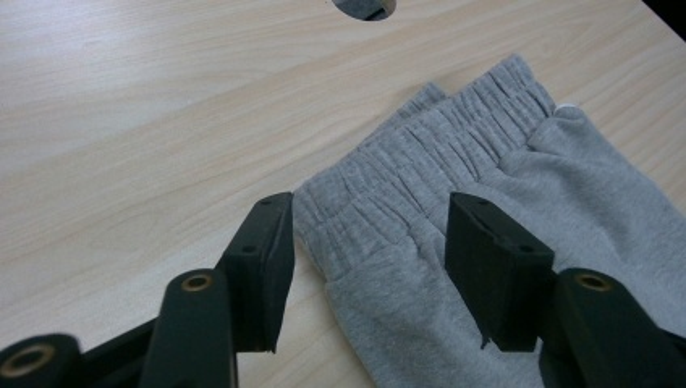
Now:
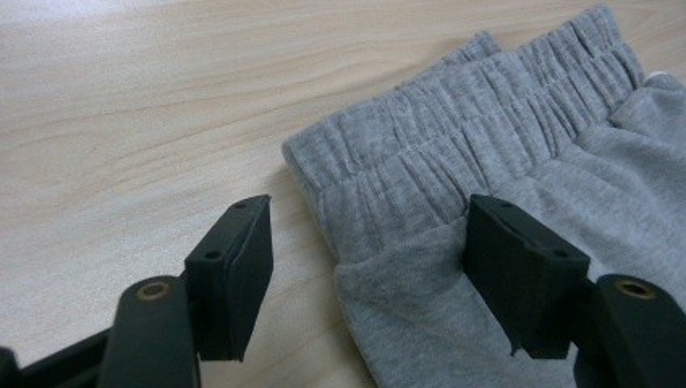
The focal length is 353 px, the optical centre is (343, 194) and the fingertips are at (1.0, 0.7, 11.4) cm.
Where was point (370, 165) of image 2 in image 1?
[333, 214]
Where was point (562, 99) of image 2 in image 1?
[486, 133]
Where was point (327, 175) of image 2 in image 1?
[307, 225]
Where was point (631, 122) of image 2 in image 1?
[542, 145]
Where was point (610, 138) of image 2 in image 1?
[523, 159]
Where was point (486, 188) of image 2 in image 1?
[421, 212]
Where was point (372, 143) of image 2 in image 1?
[332, 198]
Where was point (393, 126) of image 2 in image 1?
[345, 184]
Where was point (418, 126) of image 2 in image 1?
[365, 180]
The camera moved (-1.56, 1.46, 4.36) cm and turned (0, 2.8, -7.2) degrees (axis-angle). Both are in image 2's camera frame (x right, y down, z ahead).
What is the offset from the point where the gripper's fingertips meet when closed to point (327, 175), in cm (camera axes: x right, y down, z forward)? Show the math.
In image 1: (307, 225)
Lens distortion: small
With the camera's turn undone = (307, 225) rotated by (0, -2.8, 7.2) degrees = (286, 219)
Shift in y = 219 - 175 = 44 px
Pixels from centre = 219 - 194 = 25 px
Depth = (focal length * move down - pixels from centre * move ahead) / shift = (353 * 1.46 - 25 * 4.36) / 44 = (515.38 - 109) / 44 = 406.38 / 44 = 9.2 cm
Right of the camera = (x - centre x) * depth / focal length = (327 - 343) * 9.2 / 353 = -0.4 cm
Down from the camera = (y - centre y) * depth / focal length = (175 - 194) * 9.2 / 353 = -0.5 cm
Offset = (right, down, depth) - fingertips = (-0.4, -0.5, 9.2) - (1.0, 0.7, 11.4) = (-1.4, -1.2, -2.2) cm
Between the fingers? no
